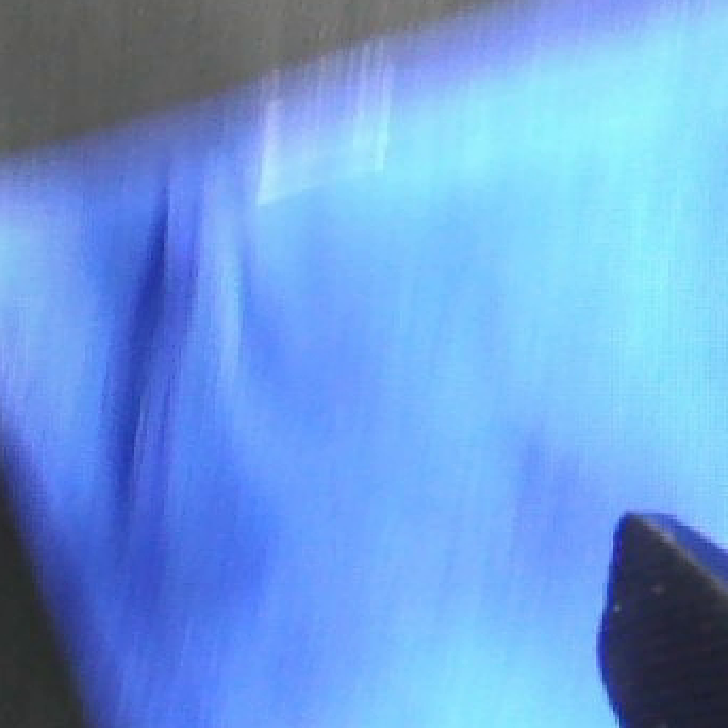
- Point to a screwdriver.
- Not in frame
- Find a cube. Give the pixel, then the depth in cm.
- Not in frame
- Distance, please: fingertips to the towel at (437, 490).
- Around 6.7 centimetres
- Distance, please: fingertips to the small white tag.
- Around 9.3 centimetres
